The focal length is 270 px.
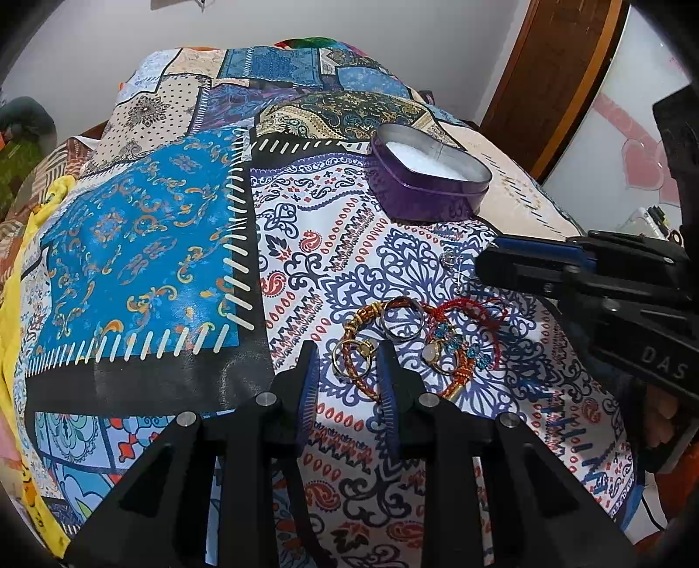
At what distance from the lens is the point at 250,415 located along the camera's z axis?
0.234 feet

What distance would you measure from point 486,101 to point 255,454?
97.99 inches

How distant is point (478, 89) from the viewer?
157.9 cm

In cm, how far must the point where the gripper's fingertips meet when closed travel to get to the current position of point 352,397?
2.4

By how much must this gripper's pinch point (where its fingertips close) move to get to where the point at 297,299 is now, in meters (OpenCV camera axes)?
(-0.028, -0.025, 0.012)

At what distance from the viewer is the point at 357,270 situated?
15.2 centimetres

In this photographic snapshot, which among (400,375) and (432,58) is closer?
(400,375)

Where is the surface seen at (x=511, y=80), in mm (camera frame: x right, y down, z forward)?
(1217, -1516, 1310)

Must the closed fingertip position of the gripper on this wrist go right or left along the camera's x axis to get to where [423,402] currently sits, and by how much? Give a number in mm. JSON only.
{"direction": "right", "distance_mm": 23}

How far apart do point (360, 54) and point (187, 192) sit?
29.39 inches

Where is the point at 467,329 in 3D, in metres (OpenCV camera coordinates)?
(0.063, 0.025, 0.133)

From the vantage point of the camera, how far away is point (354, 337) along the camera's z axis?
13.1cm

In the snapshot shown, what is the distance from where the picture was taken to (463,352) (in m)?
0.125

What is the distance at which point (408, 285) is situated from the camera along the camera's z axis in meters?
0.143

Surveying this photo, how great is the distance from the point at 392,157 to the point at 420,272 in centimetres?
7.4

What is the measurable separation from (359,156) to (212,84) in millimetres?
466

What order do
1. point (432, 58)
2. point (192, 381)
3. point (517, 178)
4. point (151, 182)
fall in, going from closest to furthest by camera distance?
point (192, 381), point (151, 182), point (517, 178), point (432, 58)

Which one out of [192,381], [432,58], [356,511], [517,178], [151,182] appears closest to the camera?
[356,511]

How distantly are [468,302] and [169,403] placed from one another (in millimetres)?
165

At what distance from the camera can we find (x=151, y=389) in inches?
3.65

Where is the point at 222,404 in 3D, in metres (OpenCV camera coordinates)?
(-0.058, 0.056, 0.103)

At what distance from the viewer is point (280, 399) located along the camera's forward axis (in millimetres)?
80

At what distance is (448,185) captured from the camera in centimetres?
15.3

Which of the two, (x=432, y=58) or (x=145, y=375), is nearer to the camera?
(x=145, y=375)

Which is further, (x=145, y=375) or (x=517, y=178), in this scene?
(x=517, y=178)

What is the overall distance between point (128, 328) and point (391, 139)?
0.767 feet

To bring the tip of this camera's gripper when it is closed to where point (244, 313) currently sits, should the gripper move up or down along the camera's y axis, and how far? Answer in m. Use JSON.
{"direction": "up", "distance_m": 0.019}
